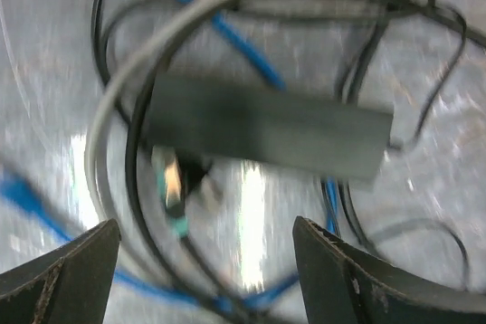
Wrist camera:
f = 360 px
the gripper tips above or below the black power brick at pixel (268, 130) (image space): below
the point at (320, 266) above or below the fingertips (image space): below
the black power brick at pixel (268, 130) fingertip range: 1.9in
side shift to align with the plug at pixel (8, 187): 4.5in to the left
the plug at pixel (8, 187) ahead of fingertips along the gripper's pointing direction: 1.8in
